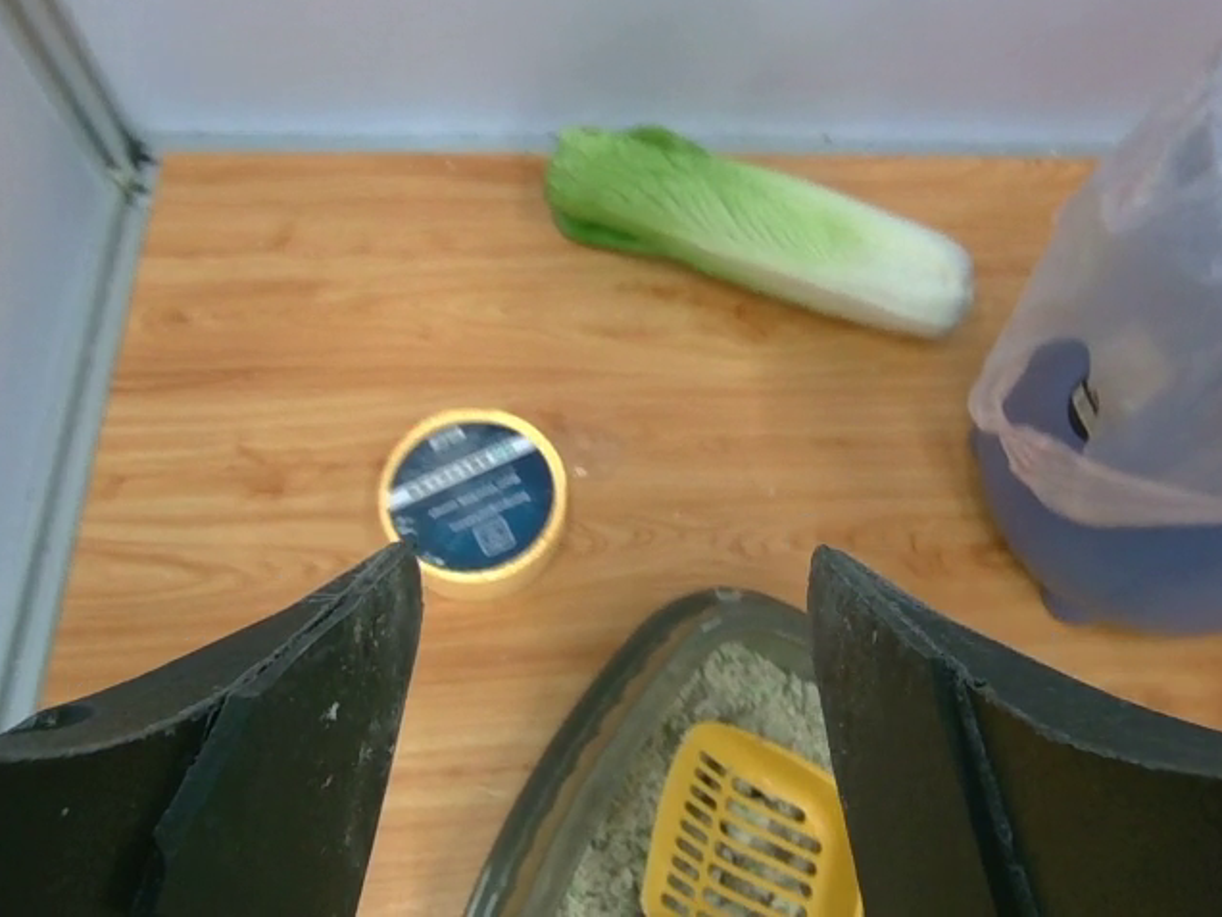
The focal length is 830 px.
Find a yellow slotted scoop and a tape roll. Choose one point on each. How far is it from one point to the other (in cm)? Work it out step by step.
Yellow slotted scoop: at (750, 839), depth ≈ 41.2 cm
Tape roll: at (471, 479), depth ≈ 47.7 cm
Offset in the image plane ≈ 23.3 cm
Depth offset = 47.7 - 41.2 = 6.5 cm
Total distance = √(offset in the image plane² + depth offset²) = √(23.3² + 6.5²) = 24.2 cm
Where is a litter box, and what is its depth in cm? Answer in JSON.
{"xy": [721, 618], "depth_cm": 41.0}
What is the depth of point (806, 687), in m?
0.456
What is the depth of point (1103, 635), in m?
0.507
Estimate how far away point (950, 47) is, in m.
0.623
